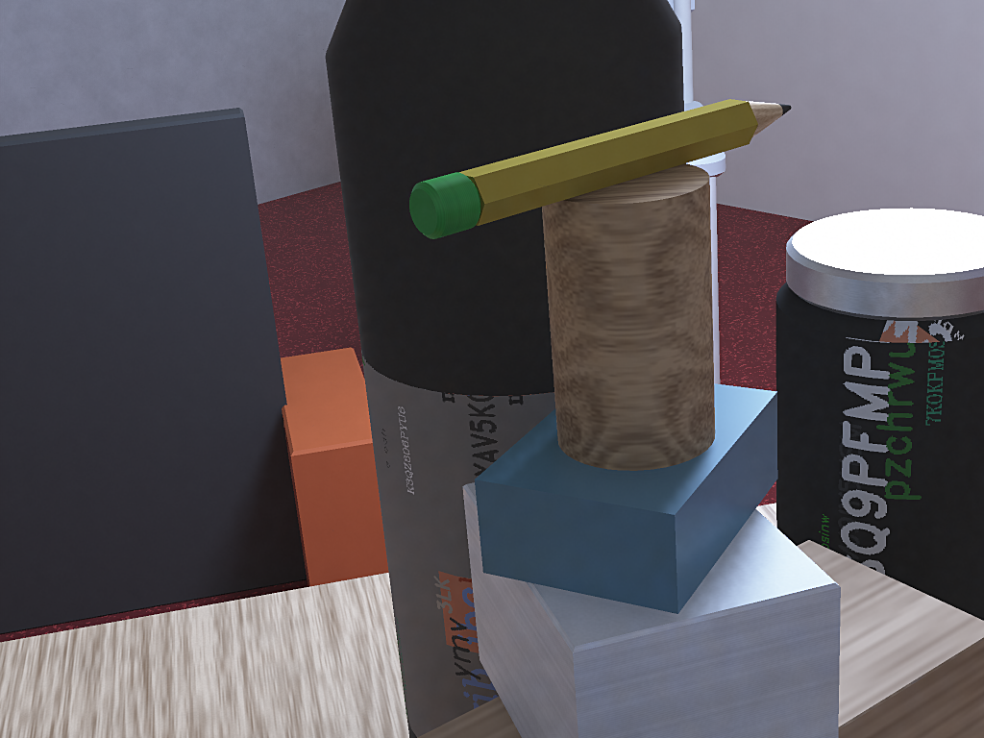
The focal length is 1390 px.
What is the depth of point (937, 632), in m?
0.332
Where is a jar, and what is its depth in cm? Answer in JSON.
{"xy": [886, 396], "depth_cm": 43.1}
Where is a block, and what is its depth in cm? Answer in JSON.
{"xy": [627, 512], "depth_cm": 25.7}
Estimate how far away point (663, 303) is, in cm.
25.7
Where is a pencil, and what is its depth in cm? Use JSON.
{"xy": [584, 165], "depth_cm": 25.1}
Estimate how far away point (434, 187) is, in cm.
23.3
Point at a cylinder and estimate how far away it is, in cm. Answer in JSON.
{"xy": [633, 320], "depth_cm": 25.8}
